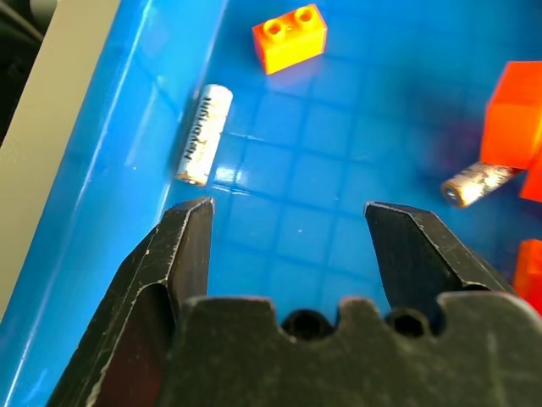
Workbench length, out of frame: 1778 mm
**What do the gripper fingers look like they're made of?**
They look like black plastic or rubber.

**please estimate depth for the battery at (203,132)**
Approximately 15.2 cm

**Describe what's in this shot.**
A dark two-fingered gripper is over a blue bin holding a couple of batteries and some orange and red toy bricks.

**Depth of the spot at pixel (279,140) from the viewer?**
Approximately 16.0 cm

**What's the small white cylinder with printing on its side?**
It looks like a small cylindrical battery.

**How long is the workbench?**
1778 mm

